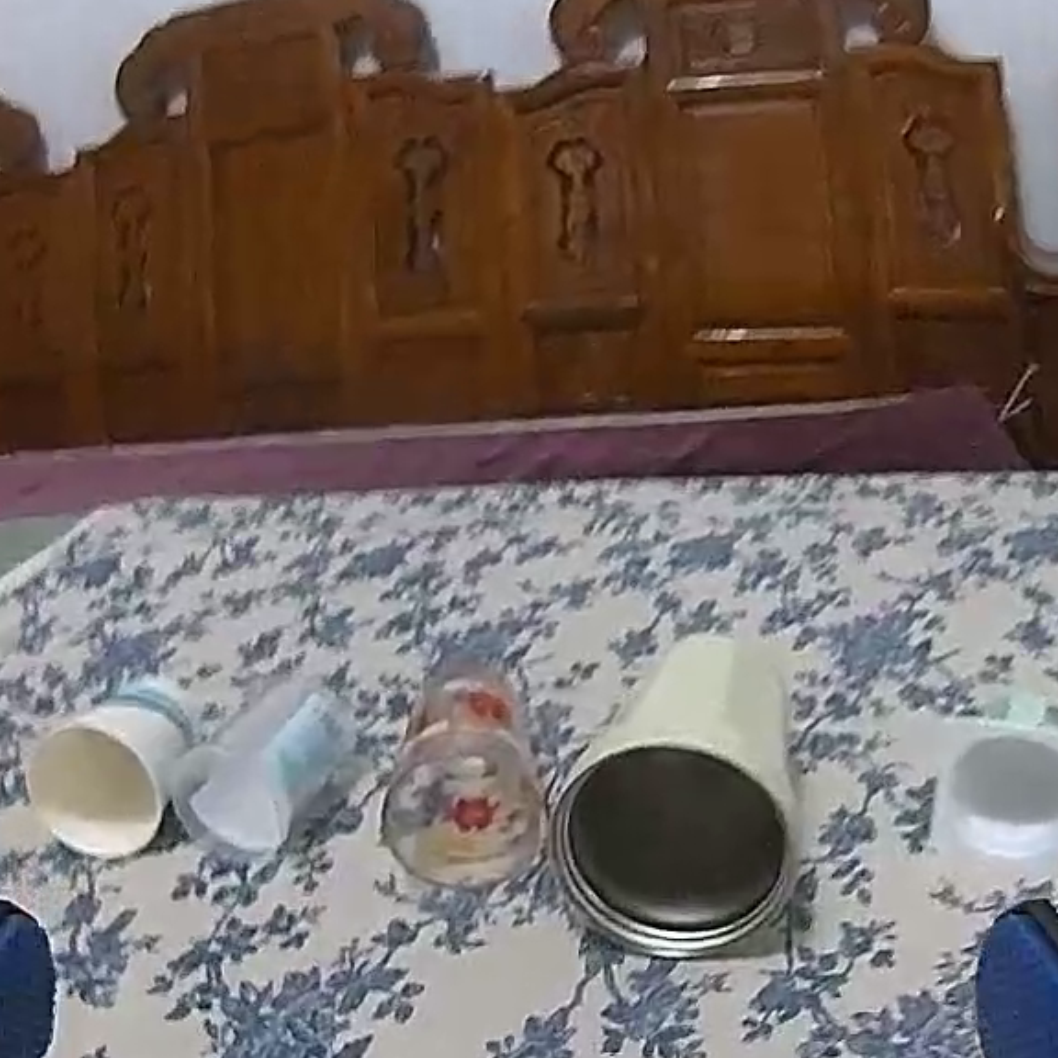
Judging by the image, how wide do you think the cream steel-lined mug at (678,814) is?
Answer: approx. 88 mm
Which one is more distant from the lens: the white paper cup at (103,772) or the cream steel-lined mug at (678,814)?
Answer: the white paper cup
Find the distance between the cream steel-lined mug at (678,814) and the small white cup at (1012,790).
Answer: approx. 137 mm
